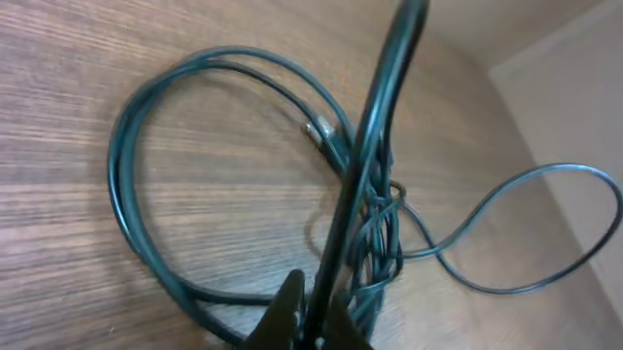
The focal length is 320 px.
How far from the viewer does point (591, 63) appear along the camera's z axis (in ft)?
1.71

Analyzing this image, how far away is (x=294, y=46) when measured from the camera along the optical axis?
0.676 ft

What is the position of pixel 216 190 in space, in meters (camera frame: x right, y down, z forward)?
(-0.038, 0.006, 0.127)

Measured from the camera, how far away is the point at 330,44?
0.24 meters

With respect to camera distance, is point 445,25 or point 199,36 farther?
point 445,25

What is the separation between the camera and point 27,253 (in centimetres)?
8.3

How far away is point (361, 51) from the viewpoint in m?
0.27

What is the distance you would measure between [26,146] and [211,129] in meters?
0.06

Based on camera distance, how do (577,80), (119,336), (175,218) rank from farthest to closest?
(577,80) > (175,218) > (119,336)

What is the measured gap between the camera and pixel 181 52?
0.470 feet

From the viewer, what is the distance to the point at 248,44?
6.95 inches

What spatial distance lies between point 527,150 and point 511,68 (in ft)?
0.54

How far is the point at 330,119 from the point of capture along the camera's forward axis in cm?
19.9

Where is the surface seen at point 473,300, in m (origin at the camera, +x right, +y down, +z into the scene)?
(0.115, 0.089, 0.222)

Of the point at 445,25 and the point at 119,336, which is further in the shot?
the point at 445,25

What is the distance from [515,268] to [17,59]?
0.37 m

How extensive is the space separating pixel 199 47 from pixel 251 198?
3.11 inches

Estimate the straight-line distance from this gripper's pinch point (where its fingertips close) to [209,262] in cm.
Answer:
4.0

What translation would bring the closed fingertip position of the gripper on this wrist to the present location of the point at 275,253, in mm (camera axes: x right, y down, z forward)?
(-14, -1, 37)

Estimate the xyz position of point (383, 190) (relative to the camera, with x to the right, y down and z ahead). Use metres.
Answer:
(0.038, 0.008, 0.169)

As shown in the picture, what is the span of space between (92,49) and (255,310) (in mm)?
115

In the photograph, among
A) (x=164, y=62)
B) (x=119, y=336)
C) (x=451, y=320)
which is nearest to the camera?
(x=119, y=336)

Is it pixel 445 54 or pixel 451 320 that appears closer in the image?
pixel 451 320

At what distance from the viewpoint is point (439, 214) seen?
0.795ft

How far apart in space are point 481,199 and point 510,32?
38.4 centimetres

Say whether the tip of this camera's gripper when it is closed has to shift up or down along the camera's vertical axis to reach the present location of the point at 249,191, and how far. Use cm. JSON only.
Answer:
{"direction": "up", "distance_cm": 2.7}

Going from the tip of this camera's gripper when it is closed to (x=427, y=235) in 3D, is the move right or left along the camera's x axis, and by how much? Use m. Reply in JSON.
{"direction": "right", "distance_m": 0.080}
